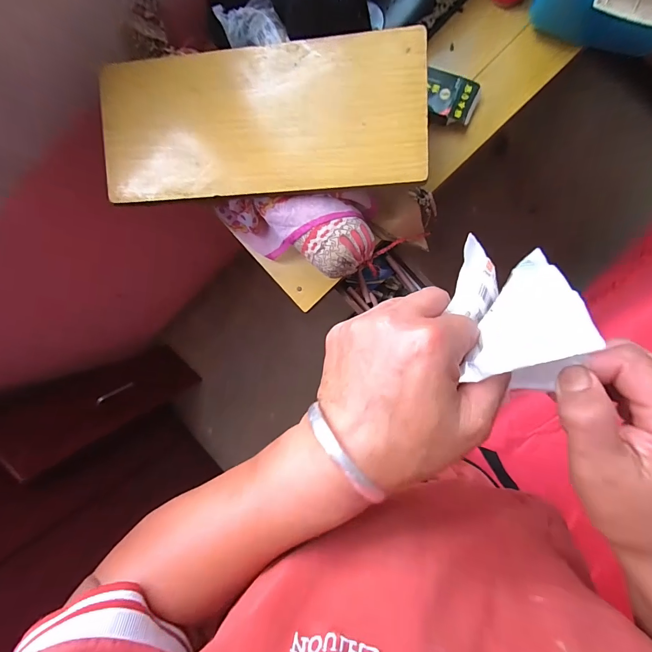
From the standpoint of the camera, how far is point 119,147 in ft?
1.578

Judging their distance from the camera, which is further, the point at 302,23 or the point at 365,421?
the point at 302,23

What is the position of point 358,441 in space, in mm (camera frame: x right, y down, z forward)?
(16, 58, 174)

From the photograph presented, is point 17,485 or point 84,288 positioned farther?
point 84,288

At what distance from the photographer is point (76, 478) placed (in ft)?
2.766

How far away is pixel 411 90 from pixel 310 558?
478 millimetres

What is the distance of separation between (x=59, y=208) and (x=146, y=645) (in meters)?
0.919

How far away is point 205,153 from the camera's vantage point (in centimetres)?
45.6

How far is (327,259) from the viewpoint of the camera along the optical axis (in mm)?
469

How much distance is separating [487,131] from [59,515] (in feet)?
3.686

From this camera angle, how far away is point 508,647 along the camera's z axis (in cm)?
17.3

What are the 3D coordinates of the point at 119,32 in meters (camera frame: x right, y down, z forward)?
(-0.288, -0.410, 0.487)

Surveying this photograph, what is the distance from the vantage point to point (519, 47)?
1.582 feet

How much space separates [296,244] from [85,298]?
2.696ft

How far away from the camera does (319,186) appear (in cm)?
44.1

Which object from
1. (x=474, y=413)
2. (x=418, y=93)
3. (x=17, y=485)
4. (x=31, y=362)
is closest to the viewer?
(x=474, y=413)

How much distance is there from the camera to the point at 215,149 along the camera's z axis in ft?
1.488

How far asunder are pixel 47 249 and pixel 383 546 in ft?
3.307

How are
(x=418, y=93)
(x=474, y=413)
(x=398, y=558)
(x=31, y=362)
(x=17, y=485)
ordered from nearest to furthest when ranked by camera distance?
(x=474, y=413) < (x=398, y=558) < (x=418, y=93) < (x=17, y=485) < (x=31, y=362)

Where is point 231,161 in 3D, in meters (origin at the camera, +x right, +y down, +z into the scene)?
(-0.123, -0.213, 0.451)

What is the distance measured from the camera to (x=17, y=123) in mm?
538

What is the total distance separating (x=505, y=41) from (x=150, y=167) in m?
0.523

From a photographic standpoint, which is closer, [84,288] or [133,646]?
[133,646]
